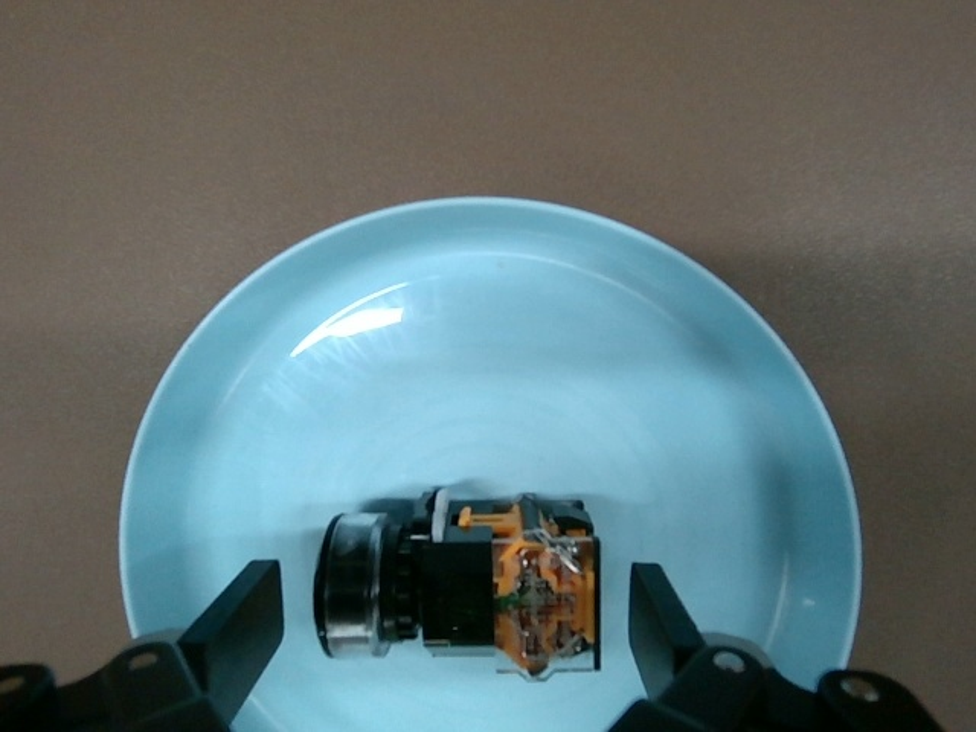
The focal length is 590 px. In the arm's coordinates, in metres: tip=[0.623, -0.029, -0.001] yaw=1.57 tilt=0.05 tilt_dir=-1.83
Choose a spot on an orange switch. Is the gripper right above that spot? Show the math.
Orange switch: at (496, 595)
Going straight down, the gripper lands at: (455, 596)
Gap right in the picture ≈ 0.013 m
Gap up in the picture ≈ 0.012 m
Picture right, in the arm's axes = (cos(yaw), sin(yaw)) = (cos(1.57), sin(1.57)) = (0.001, 1.000)
Picture up, in the arm's axes = (-sin(yaw), cos(yaw)) = (-1.000, 0.001)
Move = gap right * picture right + gap up * picture up = 0.013 * (0.001, 1.000) + 0.012 * (-1.000, 0.001) = (-0.012, 0.013) m
New position = tip + move = (0.623, -0.029) + (-0.012, 0.013) = (0.611, -0.016) m
Length of the move = sqrt((-0.012)^2 + 0.013^2) = 0.018 m
Lined up (within 0.02 m)? 0.018 < 0.02, so yes
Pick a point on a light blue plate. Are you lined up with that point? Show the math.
Light blue plate: at (488, 321)
Going straight down, the gripper lands at: (455, 596)
Gap right in the picture ≈ 0.011 m
Gap up in the picture ≈ 0.075 m
Picture right, in the arm's axes = (cos(yaw), sin(yaw)) = (cos(1.57), sin(1.57)) = (0.001, 1.000)
Picture up, in the arm's axes = (-sin(yaw), cos(yaw)) = (-1.000, 0.001)
Move = gap right * picture right + gap up * picture up = 0.011 * (0.001, 1.000) + 0.075 * (-1.000, 0.001) = (-0.075, 0.011) m
New position = tip + move = (0.623, -0.029) + (-0.075, 0.011) = (0.548, -0.018) m
Length of the move = sqrt((-0.075)^2 + 0.011^2) = 0.076 m
Lined up (within 0.02 m)? 0.076 >= 0.02, so no
